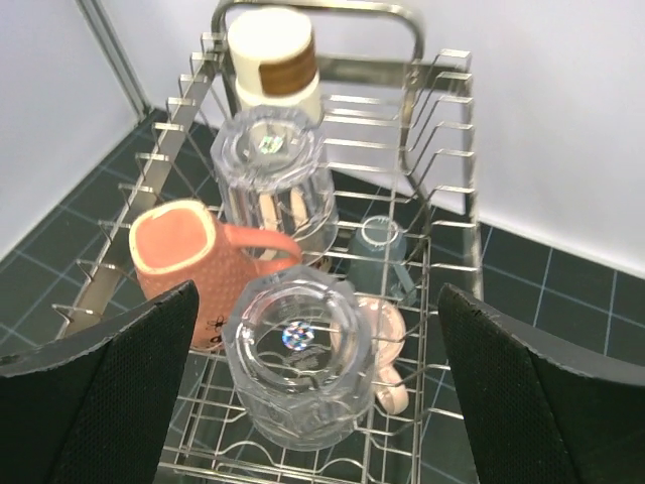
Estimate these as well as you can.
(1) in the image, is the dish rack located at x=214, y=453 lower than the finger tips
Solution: Yes
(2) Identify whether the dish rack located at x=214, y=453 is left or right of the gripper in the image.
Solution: Left
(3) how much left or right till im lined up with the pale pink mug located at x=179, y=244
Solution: Left 7.0 centimetres
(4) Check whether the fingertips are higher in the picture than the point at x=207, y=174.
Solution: No
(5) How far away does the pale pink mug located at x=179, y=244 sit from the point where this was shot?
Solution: About 19.8 centimetres
